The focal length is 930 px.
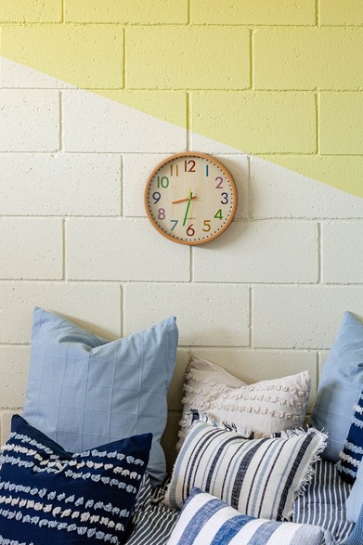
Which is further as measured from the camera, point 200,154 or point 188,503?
point 200,154

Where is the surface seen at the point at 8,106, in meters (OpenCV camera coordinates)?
(-0.53, -0.51, 2.83)

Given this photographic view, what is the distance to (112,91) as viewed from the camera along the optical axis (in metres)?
2.81

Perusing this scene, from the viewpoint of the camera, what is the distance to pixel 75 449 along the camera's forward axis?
2.68 m

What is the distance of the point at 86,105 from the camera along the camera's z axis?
2.82 meters

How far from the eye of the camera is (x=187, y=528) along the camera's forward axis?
2163 mm

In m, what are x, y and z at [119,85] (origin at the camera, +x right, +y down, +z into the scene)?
(-0.19, -0.57, 2.80)

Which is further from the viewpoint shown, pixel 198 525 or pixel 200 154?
pixel 200 154

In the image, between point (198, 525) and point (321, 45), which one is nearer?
point (198, 525)

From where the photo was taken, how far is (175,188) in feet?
9.22

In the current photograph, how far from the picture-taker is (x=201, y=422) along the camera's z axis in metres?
2.57

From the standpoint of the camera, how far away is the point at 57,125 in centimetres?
283

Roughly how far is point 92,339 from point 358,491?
3.10 ft

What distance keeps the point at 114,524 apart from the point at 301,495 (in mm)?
481

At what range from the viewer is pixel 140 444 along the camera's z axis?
247 centimetres

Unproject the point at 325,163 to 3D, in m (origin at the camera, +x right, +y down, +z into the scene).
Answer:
(0.44, -0.33, 2.80)

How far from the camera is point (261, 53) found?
278 cm

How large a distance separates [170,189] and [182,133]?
178 millimetres

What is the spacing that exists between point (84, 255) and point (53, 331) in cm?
26

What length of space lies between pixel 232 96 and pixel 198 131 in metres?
0.15

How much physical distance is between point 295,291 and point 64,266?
28.1 inches
